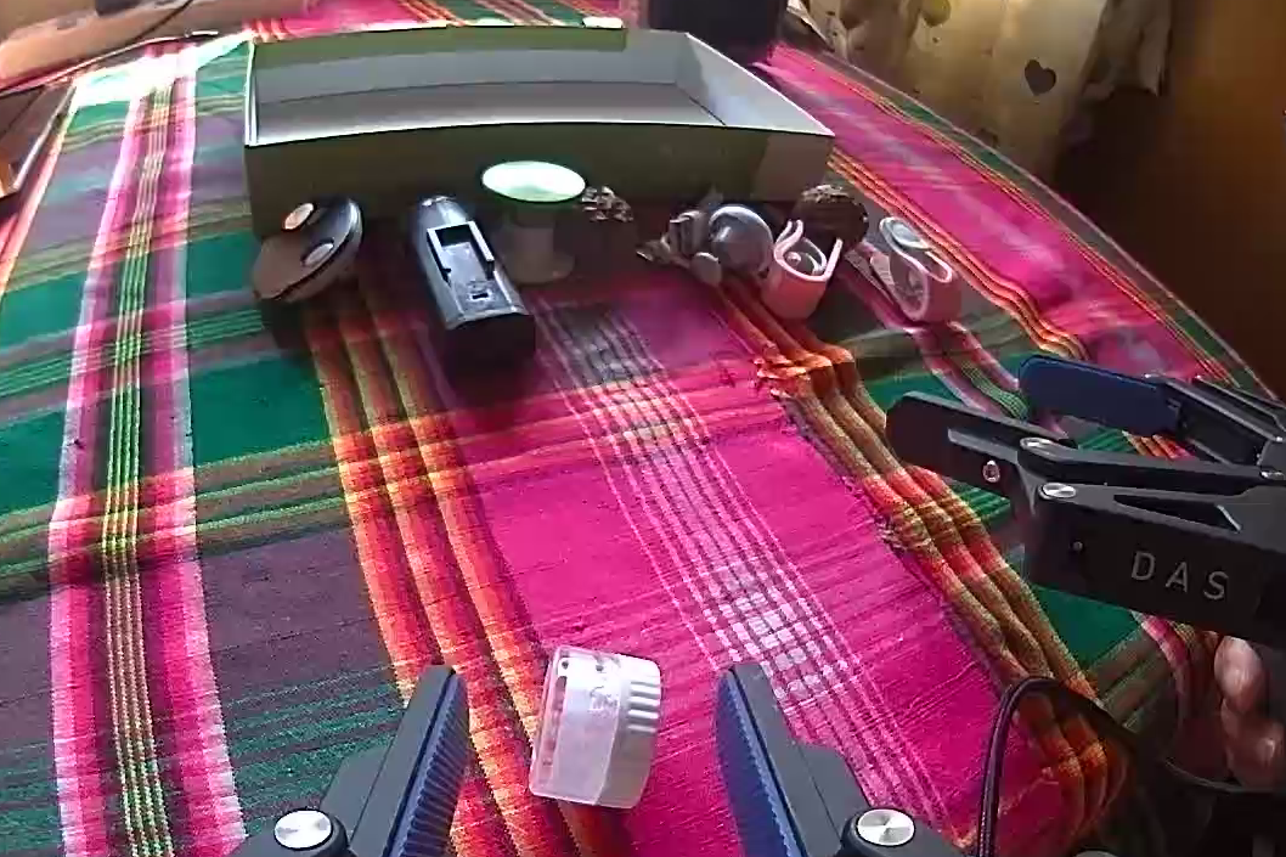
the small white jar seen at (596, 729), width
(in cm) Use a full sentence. In reality, the small white jar seen at (596, 729) is 1.9 cm wide.
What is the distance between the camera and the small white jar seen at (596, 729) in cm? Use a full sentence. The picture puts the small white jar seen at (596, 729) at a depth of 11.6 cm.
